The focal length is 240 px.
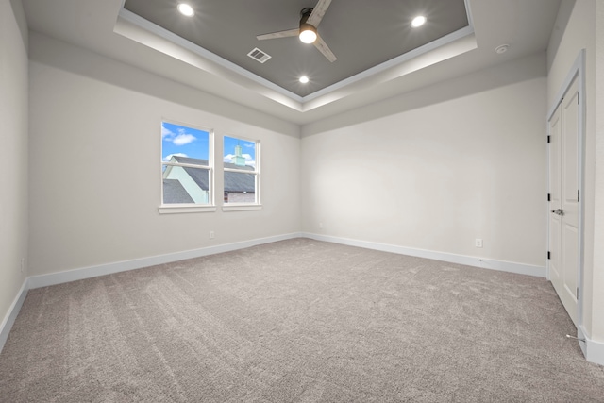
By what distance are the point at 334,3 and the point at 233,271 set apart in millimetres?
3545

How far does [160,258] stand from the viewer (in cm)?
370

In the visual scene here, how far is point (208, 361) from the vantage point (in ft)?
4.95

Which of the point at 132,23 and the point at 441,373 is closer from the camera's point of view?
the point at 441,373

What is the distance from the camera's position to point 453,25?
296 centimetres

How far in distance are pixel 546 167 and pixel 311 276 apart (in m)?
3.31

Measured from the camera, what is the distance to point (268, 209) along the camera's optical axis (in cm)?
545

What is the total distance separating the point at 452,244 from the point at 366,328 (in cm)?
274

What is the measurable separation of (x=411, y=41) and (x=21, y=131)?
4.73 m

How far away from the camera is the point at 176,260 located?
3.88 meters

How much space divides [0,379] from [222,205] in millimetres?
3332

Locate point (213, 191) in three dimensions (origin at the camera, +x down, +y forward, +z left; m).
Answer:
(-0.20, 4.46, 1.66)

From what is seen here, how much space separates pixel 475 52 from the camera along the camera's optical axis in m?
3.10

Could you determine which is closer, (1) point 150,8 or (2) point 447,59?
(1) point 150,8

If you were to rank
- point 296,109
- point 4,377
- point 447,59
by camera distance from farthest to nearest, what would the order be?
1. point 296,109
2. point 447,59
3. point 4,377

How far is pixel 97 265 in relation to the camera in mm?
3146

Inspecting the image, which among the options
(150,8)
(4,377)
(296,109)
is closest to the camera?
(4,377)

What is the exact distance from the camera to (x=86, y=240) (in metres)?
3.08

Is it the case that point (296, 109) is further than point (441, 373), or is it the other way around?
point (296, 109)

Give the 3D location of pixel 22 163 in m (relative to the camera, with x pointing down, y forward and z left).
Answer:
(-0.39, 2.47, 2.92)

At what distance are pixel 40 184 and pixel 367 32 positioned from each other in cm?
445

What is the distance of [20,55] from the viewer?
2.36 m

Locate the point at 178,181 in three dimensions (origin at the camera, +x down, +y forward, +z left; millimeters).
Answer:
(-344, 4102, 2138)
